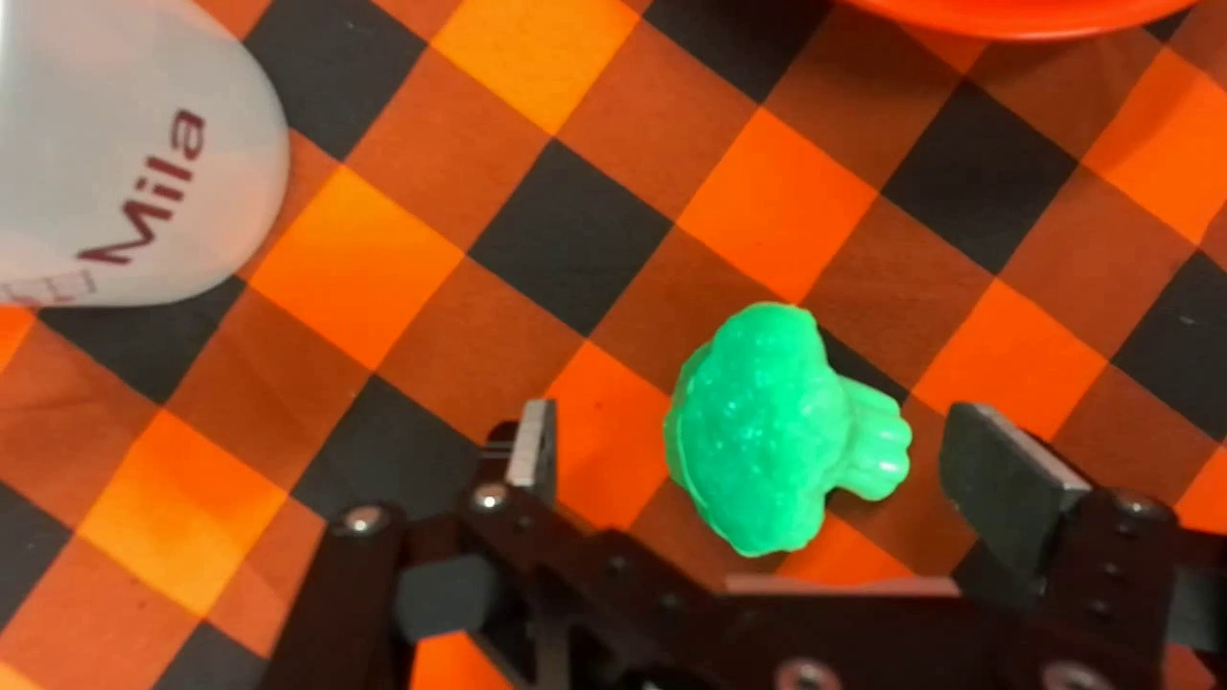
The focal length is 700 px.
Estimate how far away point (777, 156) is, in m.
0.203
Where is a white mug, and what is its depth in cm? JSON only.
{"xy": [145, 164], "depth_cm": 13.5}
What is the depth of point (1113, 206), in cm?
20.7
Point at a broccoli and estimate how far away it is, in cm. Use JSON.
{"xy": [768, 431], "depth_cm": 15.7}
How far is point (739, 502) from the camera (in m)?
0.165
